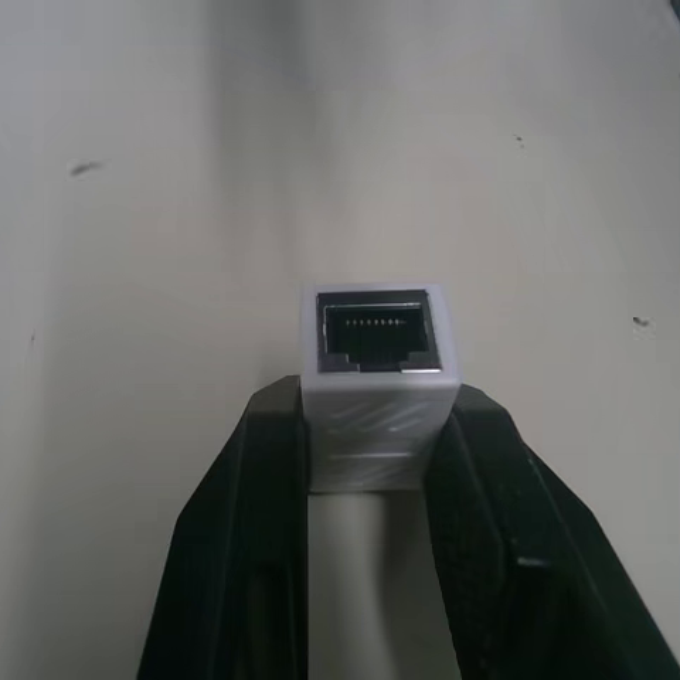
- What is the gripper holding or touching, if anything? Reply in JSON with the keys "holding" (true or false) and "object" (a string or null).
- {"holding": true, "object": "white block with a network-style socket"}
- Give me the width of the white coupler located at (374, 367), please. Roughly is fine. Don't use digits.
- two centimetres
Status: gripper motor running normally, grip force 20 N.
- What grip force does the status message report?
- 20 N
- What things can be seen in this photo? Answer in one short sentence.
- A white block with a network-style socket, two black gripper fingers, and a pale surface with a few dark marks.
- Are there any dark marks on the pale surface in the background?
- Yes, a few small ones.
